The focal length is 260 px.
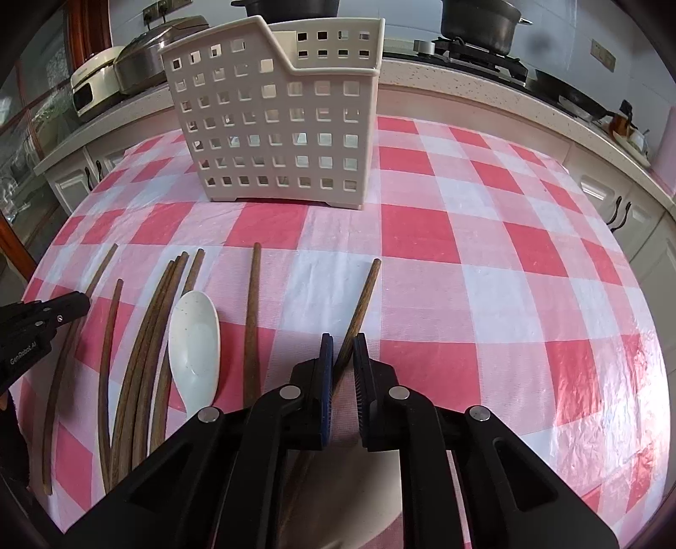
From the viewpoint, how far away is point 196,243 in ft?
0.590

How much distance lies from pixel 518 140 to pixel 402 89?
0.223 metres

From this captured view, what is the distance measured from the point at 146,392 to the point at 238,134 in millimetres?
178

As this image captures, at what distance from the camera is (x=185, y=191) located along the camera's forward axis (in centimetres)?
22.7

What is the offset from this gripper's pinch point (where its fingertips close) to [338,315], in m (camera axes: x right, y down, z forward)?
(-0.002, -0.016, 0.015)

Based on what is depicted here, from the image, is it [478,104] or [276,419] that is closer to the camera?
[276,419]

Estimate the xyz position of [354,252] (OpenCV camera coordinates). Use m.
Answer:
(0.010, -0.018, 0.172)

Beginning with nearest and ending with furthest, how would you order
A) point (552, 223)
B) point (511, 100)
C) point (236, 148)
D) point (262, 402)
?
point (262, 402) → point (236, 148) → point (552, 223) → point (511, 100)

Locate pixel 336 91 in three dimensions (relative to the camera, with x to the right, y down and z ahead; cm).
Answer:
(-0.2, -10.9, 12.2)

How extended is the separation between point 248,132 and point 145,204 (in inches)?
6.48

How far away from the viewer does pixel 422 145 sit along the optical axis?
0.280m

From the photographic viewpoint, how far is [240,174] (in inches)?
7.21

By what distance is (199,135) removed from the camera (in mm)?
155

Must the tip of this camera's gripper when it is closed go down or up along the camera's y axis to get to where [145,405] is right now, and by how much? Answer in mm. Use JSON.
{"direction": "down", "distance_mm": 35}

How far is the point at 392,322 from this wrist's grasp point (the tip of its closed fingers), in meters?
0.033

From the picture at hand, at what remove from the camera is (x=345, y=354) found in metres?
0.130

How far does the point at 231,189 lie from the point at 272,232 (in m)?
0.060

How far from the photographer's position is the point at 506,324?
0.454ft

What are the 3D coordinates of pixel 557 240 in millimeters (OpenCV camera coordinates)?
(213, -37, 186)

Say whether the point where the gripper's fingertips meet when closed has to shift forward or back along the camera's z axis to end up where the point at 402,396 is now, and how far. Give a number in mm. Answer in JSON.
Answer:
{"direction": "back", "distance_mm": 54}

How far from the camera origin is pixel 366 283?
0.157m

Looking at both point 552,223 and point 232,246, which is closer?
point 232,246

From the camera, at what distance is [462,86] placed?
0.274 metres

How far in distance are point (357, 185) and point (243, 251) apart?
93 mm

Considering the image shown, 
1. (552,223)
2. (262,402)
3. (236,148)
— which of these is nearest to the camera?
(262,402)

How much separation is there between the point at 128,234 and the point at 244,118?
165mm

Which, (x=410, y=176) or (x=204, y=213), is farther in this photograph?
(x=410, y=176)
